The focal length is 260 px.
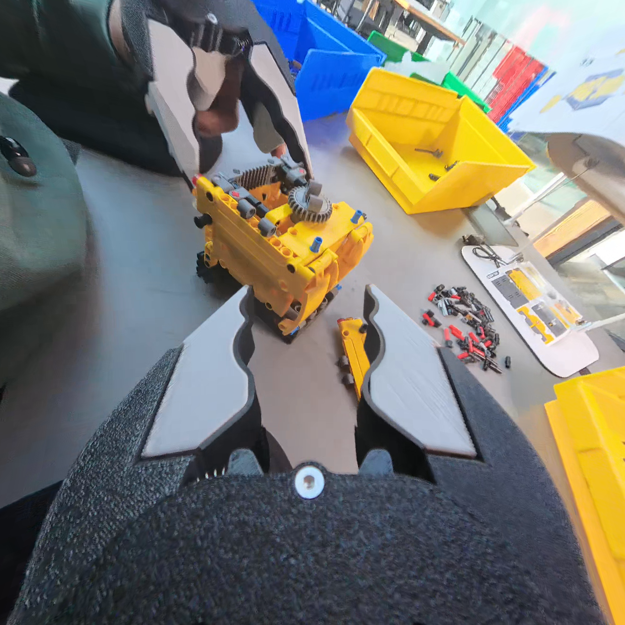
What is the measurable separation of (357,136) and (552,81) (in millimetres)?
248

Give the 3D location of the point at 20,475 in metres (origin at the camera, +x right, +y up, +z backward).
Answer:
(-0.147, -0.082, -0.132)

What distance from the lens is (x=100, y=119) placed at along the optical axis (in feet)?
0.84

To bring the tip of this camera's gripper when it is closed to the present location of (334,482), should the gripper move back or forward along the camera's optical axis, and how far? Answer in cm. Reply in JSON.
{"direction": "back", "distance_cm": 10.1}

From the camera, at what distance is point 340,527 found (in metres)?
0.04

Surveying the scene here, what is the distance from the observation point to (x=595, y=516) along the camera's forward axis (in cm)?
22.3

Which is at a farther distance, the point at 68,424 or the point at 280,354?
the point at 280,354

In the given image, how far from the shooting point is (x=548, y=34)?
3164 millimetres

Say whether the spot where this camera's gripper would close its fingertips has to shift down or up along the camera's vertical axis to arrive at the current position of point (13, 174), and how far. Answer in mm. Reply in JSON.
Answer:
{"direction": "up", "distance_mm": 65}

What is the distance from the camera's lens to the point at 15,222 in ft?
0.46

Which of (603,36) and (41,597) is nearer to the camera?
(41,597)

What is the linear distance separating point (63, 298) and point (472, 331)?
0.40 m

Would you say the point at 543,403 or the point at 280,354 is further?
the point at 543,403

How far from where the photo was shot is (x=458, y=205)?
49.0 cm

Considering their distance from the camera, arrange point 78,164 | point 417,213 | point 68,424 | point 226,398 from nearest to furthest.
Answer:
point 226,398
point 68,424
point 78,164
point 417,213

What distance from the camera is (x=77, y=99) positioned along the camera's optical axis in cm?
25.7

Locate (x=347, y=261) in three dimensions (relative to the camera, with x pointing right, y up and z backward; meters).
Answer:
(0.026, 0.037, -0.190)

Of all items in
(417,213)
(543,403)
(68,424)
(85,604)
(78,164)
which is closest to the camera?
(85,604)

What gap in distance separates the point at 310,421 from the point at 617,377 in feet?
0.97

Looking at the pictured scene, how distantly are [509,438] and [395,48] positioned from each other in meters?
0.93

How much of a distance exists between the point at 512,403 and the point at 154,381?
1.132 ft

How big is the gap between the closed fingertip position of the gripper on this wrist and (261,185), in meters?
0.09

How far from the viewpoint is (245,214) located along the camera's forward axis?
0.15 meters

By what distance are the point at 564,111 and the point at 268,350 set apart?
414 millimetres

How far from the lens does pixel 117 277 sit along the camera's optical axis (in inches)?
7.96

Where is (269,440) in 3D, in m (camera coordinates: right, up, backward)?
(-0.027, -0.082, -0.167)

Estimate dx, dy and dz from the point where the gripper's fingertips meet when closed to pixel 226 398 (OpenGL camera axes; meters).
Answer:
(-0.024, -0.038, 0.080)
